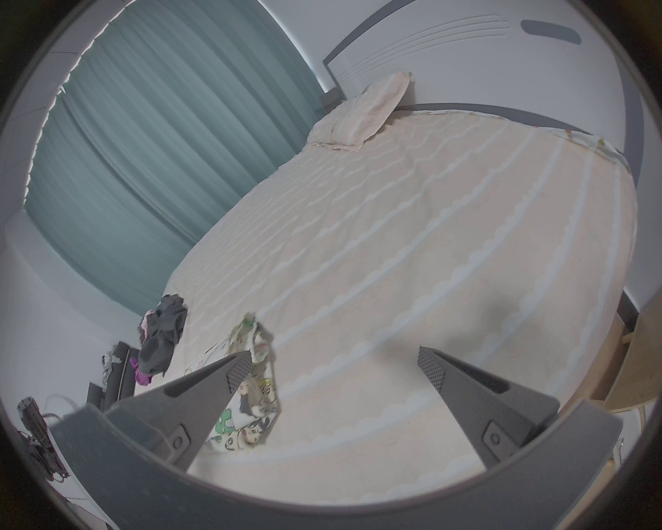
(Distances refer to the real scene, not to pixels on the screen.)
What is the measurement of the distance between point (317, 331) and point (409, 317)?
12.1cm

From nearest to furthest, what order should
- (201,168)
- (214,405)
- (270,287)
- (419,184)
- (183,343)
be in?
1. (214,405)
2. (419,184)
3. (270,287)
4. (183,343)
5. (201,168)

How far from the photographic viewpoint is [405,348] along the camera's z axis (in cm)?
16.6

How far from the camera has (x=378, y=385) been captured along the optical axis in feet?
0.517

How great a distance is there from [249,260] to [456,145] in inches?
23.65

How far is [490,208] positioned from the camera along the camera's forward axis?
0.192 m

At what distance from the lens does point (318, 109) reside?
121.6 cm

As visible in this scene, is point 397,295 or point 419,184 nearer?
point 397,295

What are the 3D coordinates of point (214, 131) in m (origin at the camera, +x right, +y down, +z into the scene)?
(-0.892, -1.025, 1.018)

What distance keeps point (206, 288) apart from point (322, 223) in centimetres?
49.0

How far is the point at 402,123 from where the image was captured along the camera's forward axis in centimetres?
52.1

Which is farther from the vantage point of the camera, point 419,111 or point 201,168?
point 201,168

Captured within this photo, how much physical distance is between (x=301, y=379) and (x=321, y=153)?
2.830 feet

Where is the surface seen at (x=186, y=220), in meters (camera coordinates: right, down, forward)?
(-1.303, -0.409, 1.319)

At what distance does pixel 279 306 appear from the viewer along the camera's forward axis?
0.304 m

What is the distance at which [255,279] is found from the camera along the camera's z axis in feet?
1.308

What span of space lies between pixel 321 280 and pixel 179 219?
1.734m

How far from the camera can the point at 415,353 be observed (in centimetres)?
15.8

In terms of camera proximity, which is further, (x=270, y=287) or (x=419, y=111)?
(x=419, y=111)

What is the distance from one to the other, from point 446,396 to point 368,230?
0.865 feet

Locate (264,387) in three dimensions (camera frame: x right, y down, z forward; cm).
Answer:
(-9.3, 17.2, 21.2)

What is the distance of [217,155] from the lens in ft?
3.711

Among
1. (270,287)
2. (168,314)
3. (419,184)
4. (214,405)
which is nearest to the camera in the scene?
(214,405)
